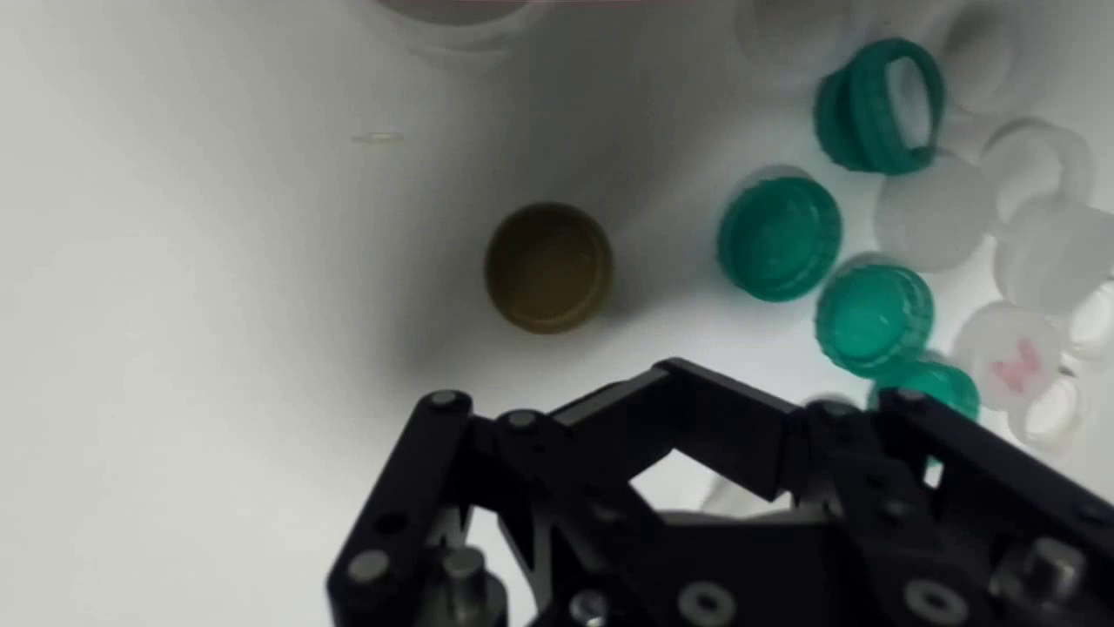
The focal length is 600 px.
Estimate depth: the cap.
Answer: 187 millimetres
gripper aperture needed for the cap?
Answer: 41 millimetres
